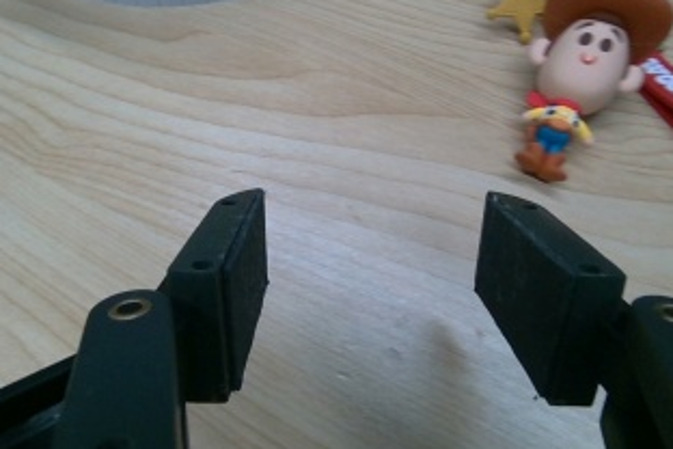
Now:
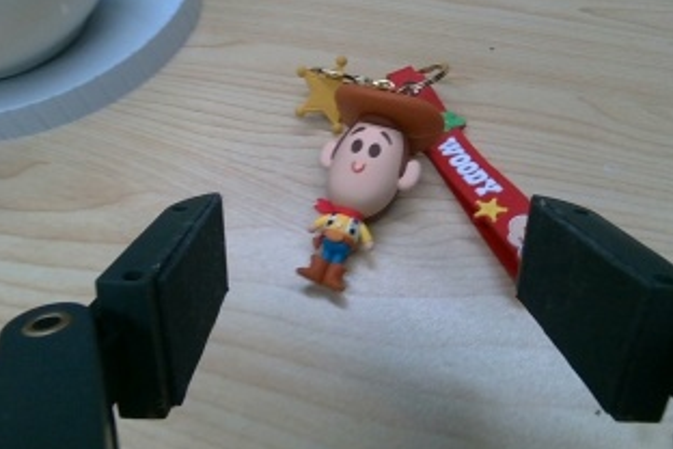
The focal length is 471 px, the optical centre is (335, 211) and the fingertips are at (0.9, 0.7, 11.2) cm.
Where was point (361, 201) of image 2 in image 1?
[587, 95]
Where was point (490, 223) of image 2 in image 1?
out of view
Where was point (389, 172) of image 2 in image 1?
[616, 71]
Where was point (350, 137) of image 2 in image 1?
[573, 31]
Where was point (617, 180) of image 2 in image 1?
out of view
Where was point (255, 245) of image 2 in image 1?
[453, 132]
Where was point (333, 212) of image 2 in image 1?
[550, 104]
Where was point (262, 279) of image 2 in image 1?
[465, 164]
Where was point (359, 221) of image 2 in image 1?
[578, 116]
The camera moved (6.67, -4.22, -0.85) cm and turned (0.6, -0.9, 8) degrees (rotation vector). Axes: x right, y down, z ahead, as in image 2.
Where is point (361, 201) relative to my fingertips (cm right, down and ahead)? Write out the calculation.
In image 1: (587, 95)
Lens distortion: small
Without the rotation = (587, 95) rotated by (-0.6, 0.9, -8) degrees = (577, 65)
Disparity in x = 577 - 361 = 216 px
Pixels from centre = 577 - 335 = 242 px
Depth = (focal length * move right - pixels from centre * move ahead) / disparity = (471 * 6.67 - 242 * (-0.85)) / 216 = (3141.57 - (-205.7)) / 216 = 3347.27 / 216 = 15.5 cm
Right of the camera = (x - centre x) * depth / focal length = (361 - 335) * 15.5 / 471 = 0.9 cm
Down from the camera = (y - centre y) * depth / focal length = (201 - 211) * 15.5 / 471 = -0.3 cm
From the fingertips = (right, down, depth) - fingertips = (0.9, -0.3, 15.5) - (0.9, 0.7, 11.2) = (0.0, -1.0, 4.3) cm
If I closed now, would that point be between the fingertips? no
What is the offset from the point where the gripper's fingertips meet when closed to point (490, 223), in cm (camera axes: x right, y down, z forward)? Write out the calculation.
In image 1: out of view, so can't triangulate
Estimated depth: about 15.0 cm
Right of the camera = (x - centre x) * depth / focal length = (490 - 335) * 15.0 / 471 = 4.9 cm
Down from the camera = (y - centre y) * depth / focal length = (223 - 211) * 15.0 / 471 = 0.4 cm
From the fingertips = (right, down, depth) - fingertips = (4.9, 0.4, 15.0) - (0.9, 0.7, 11.2) = (4.0, -0.3, 3.8) cm
If I closed now, would that point be between the fingertips? no
